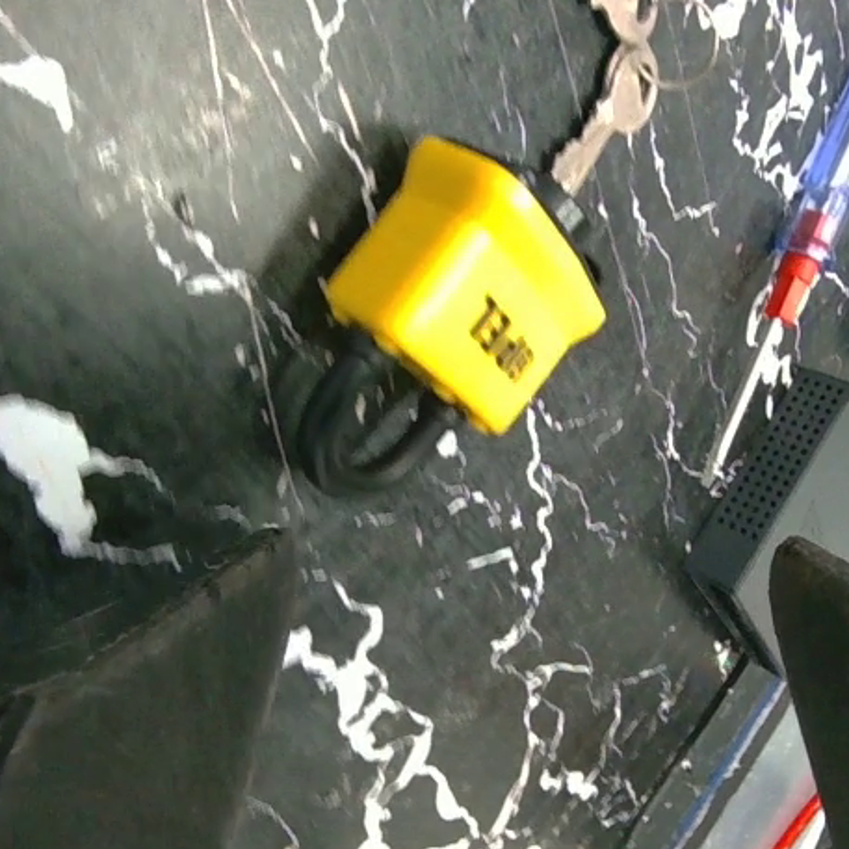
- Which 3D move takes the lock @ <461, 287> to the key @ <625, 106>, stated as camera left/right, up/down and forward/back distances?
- Right by 3.3 centimeters, up by 5.2 centimeters and forward by 5.1 centimeters.
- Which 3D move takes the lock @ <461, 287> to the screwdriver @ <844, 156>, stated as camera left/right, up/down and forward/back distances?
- Right by 11.3 centimeters, up by 7.1 centimeters and forward by 13.1 centimeters.
